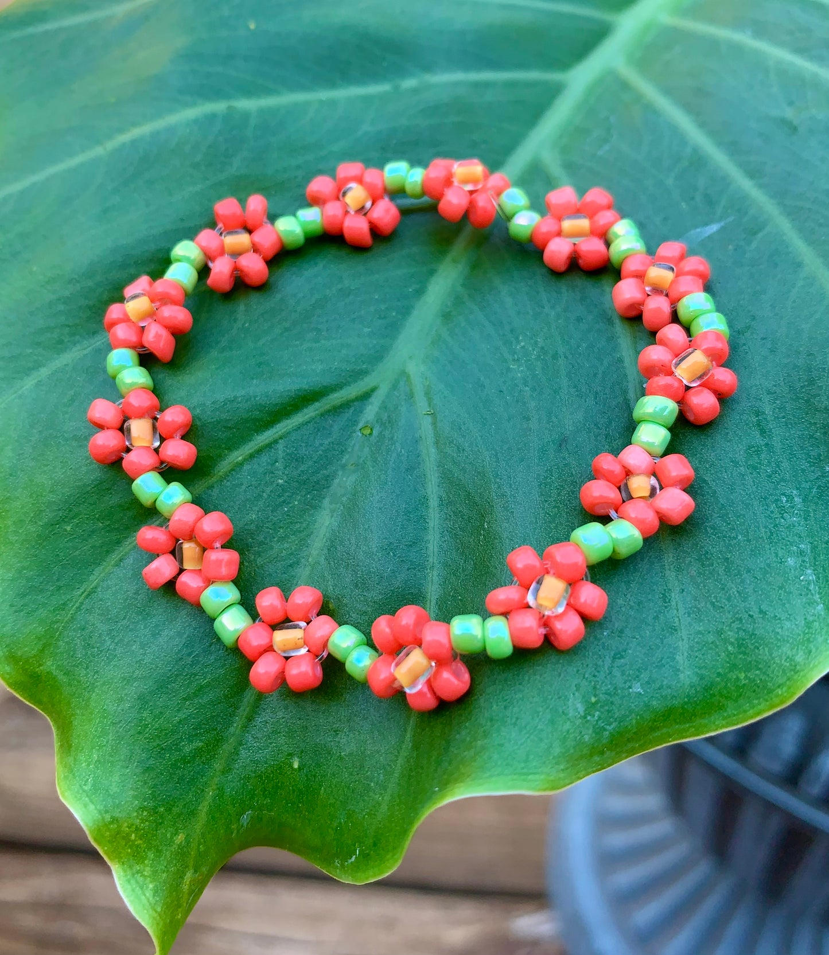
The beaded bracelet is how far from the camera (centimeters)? 13 centimeters
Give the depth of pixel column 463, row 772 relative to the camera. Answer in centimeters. 13 centimeters
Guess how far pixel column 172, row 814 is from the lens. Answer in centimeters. 13 centimeters
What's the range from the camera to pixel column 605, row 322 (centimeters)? 14 centimeters
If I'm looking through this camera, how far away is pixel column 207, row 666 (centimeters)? 13 centimeters
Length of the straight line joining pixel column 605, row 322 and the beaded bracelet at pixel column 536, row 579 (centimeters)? 3 centimeters
